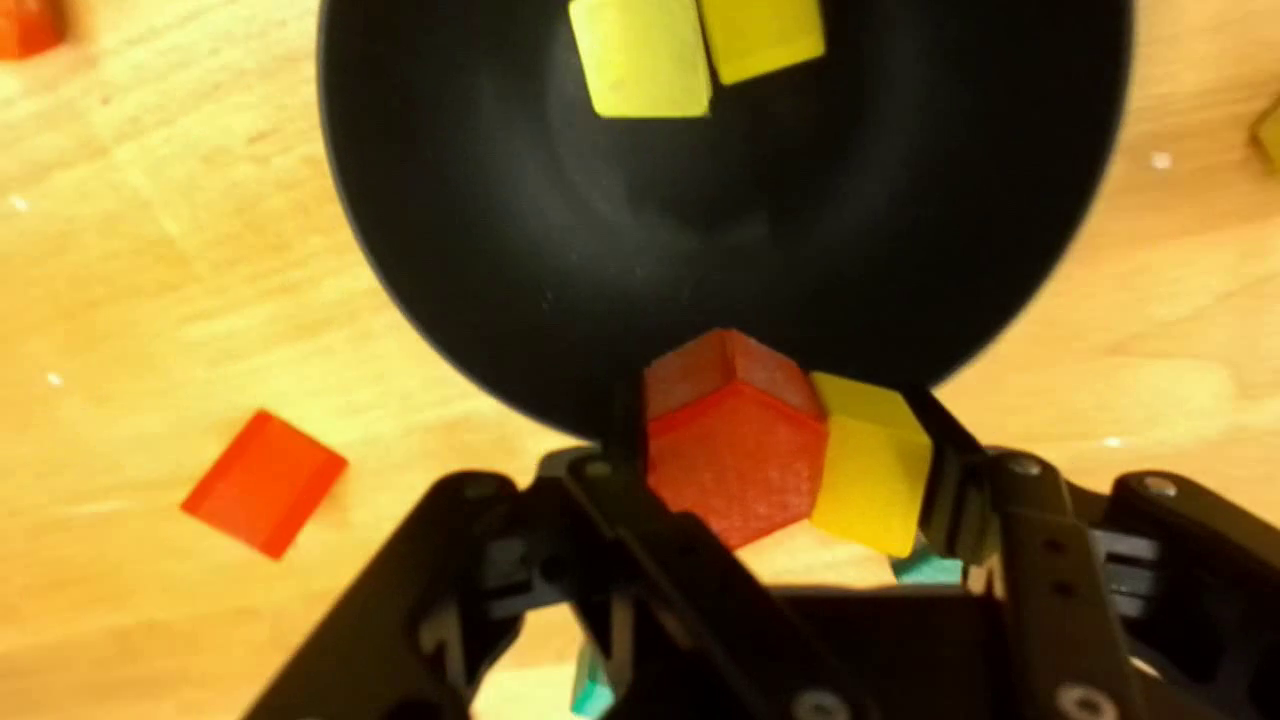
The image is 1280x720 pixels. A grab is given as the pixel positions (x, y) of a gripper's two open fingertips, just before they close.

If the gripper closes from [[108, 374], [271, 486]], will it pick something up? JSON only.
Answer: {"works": false, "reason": "finger_hits_object"}

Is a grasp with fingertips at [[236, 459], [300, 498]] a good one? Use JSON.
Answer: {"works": false, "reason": "too_narrow"}

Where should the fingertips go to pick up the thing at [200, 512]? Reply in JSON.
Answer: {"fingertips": [[200, 414], [347, 522]]}

